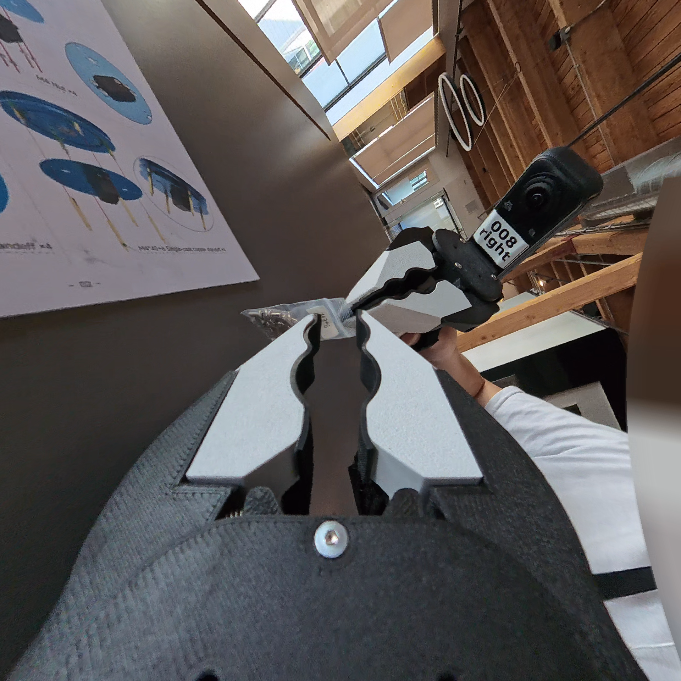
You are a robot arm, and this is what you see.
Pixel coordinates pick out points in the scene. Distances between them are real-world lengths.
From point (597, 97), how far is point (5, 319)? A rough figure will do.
around 442 cm
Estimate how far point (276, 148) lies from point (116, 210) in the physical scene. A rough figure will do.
around 28 cm
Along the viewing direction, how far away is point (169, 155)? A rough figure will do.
around 17 cm
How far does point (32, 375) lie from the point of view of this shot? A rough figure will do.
around 8 cm
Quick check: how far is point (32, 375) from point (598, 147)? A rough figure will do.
around 523 cm
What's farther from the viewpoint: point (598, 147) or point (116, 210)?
point (598, 147)
